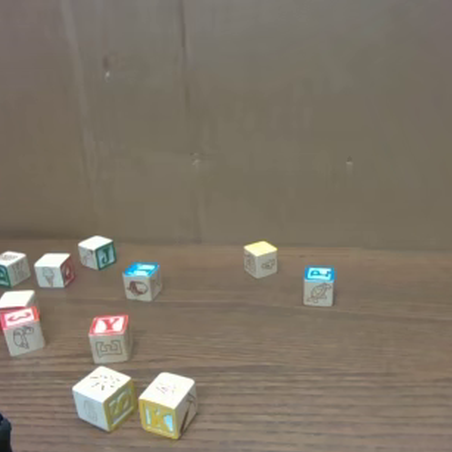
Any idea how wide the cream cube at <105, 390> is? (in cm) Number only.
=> 4.3
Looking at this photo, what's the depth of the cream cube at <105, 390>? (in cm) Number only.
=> 33.5
